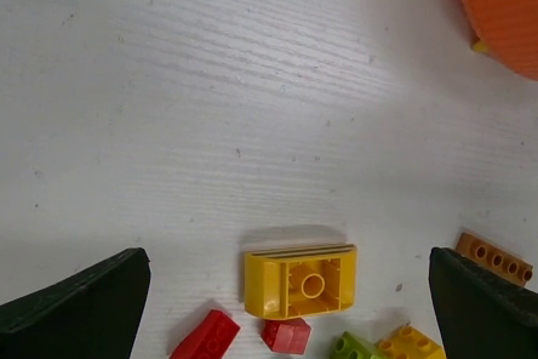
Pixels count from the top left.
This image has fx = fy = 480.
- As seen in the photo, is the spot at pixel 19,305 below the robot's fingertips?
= yes
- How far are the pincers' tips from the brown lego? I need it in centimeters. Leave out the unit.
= 21.3
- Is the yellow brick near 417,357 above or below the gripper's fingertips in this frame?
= below
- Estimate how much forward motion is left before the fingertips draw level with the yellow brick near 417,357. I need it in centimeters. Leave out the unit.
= 2.3
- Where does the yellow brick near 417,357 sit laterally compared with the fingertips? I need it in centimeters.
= 7.2 right
